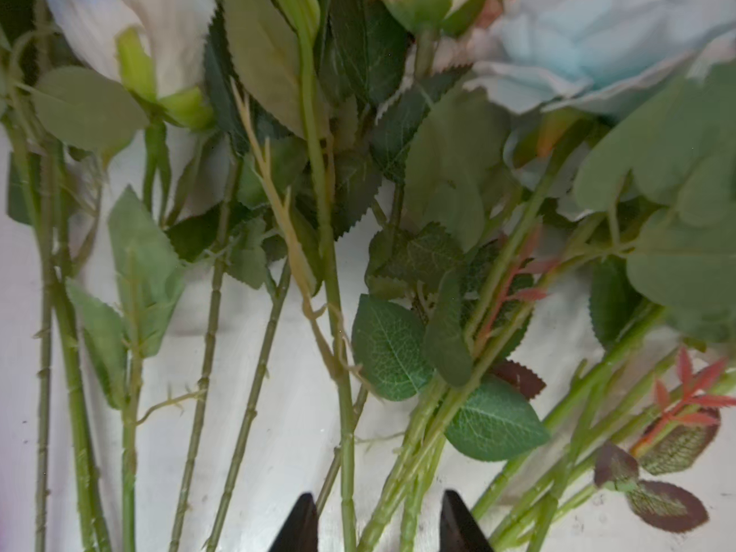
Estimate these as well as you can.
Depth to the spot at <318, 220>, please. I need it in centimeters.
around 14 centimeters
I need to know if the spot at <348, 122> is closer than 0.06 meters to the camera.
no
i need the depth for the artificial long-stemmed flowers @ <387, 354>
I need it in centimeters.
around 15 centimeters
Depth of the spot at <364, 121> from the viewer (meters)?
around 0.15 meters
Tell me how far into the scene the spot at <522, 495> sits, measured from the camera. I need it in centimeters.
around 17 centimeters
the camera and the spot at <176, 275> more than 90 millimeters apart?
yes
